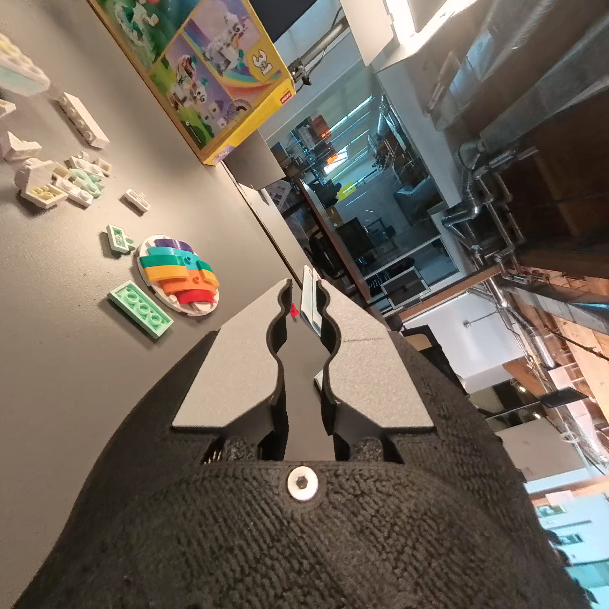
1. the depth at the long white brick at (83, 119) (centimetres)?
It's roughly 17.0 centimetres from the lens.
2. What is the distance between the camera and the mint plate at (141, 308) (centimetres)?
The camera is 14.2 centimetres from the mint plate at (141, 308).
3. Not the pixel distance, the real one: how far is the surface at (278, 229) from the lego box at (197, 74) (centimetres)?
About 23.9 centimetres, straight-line.
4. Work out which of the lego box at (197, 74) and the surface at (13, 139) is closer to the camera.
That's the surface at (13, 139).
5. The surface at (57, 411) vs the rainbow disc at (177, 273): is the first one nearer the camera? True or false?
true
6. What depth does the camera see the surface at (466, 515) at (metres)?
It's 0.046 metres away.
